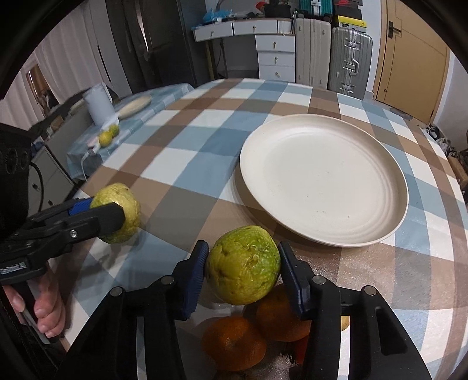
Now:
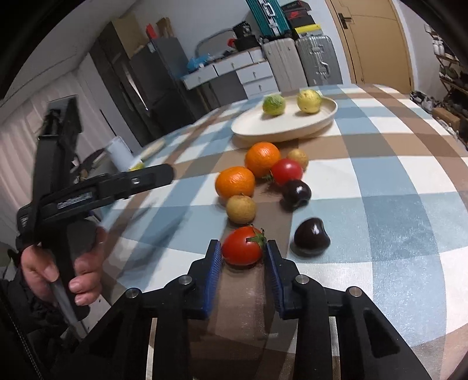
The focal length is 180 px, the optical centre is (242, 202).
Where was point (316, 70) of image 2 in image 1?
[344, 64]
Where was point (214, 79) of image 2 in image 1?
[228, 38]
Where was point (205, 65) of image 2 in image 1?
[223, 20]
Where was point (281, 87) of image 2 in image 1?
[299, 67]
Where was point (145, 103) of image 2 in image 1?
[147, 45]
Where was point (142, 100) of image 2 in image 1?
[144, 42]
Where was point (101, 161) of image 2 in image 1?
[79, 108]
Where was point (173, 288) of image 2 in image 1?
on the gripper
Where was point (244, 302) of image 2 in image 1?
out of view
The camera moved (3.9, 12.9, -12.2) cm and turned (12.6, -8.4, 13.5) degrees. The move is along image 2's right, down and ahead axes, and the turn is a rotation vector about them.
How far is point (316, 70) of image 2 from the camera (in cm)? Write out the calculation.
In image 1: (344, 64)
Lens distortion: too large to triangulate
Estimated depth: about 122.6 cm
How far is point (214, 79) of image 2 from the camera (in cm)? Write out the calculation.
In image 1: (228, 38)
Lens distortion: too large to triangulate
Estimated depth: about 195.4 cm
